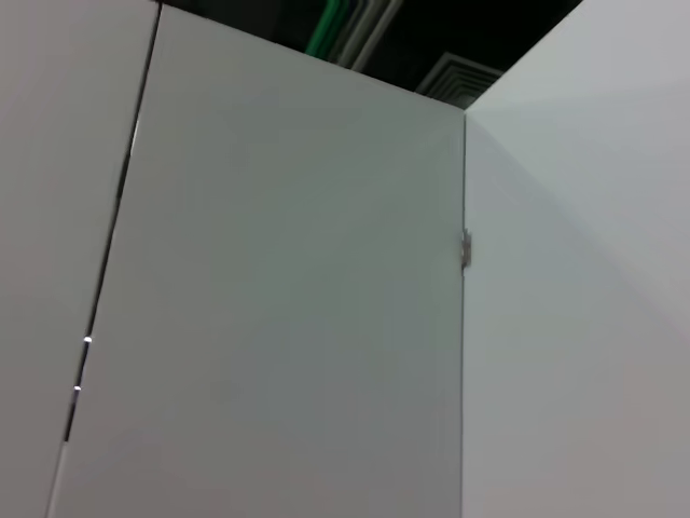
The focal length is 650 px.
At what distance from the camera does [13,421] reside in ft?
1.799

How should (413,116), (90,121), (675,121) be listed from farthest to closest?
(413,116) > (90,121) > (675,121)

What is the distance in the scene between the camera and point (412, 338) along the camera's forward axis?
728mm

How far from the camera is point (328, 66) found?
0.772 m

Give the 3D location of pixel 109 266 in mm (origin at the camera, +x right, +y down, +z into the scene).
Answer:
(-228, 5, 617)

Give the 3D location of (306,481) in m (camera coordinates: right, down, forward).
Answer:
(-0.044, 0.211, 0.628)

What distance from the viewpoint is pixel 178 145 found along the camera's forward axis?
679 millimetres

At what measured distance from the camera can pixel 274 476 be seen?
61.8 cm

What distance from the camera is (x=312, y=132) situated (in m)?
0.748

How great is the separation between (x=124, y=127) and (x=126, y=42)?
0.320 feet

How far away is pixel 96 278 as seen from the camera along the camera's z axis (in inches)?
23.97

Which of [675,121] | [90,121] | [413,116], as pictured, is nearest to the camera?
[675,121]

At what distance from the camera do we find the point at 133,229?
63.6 centimetres

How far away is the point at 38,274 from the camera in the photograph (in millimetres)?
589

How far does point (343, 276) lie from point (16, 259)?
0.316 metres

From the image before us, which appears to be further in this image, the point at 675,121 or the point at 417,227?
the point at 417,227

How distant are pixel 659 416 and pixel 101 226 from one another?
1.668 feet

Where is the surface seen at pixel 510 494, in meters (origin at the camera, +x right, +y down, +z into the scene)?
(0.152, 0.226, 0.636)

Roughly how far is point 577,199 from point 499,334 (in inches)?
6.59

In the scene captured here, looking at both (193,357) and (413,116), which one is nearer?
(193,357)

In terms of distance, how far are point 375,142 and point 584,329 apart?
0.332 meters

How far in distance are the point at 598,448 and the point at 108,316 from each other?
444mm
